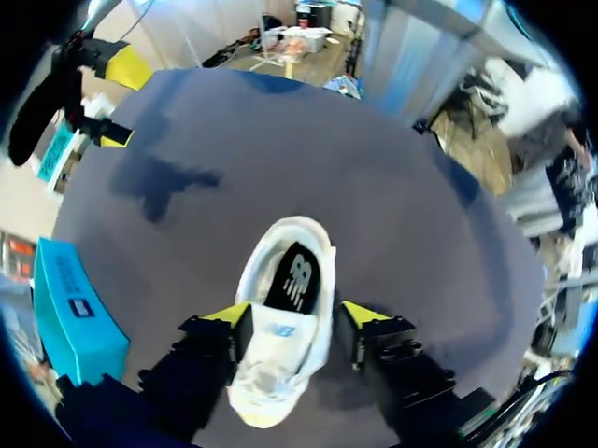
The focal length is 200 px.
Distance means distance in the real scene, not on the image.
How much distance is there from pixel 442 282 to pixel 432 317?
0.060 meters

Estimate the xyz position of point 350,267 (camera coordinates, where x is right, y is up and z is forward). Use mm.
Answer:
(73, -53, 259)

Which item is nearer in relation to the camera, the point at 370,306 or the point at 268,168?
the point at 370,306

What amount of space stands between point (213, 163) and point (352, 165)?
23.0cm

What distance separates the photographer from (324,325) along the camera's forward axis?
15.5cm

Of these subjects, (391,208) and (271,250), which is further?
(391,208)

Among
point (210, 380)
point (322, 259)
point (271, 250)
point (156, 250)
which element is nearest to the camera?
point (210, 380)

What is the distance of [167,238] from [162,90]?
48.5cm

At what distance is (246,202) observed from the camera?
283 millimetres

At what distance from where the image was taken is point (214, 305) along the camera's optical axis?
0.249 m

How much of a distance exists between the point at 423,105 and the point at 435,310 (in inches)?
26.29

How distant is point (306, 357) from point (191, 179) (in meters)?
0.311

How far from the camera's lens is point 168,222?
0.279 metres

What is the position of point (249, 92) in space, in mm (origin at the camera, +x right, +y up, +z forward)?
(-104, 290, 341)

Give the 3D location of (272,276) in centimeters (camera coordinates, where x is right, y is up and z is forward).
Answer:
(-2.8, -5.3, 21.2)

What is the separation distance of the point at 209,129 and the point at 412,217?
39.4cm

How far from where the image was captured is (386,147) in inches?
11.89

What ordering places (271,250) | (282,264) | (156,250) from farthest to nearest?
(156,250)
(282,264)
(271,250)

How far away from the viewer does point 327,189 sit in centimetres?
28.5

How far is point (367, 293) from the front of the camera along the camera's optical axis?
0.822 ft

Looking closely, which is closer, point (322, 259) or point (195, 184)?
point (322, 259)

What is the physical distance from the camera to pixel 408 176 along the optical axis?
0.289 meters

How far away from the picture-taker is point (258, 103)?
1.086 ft
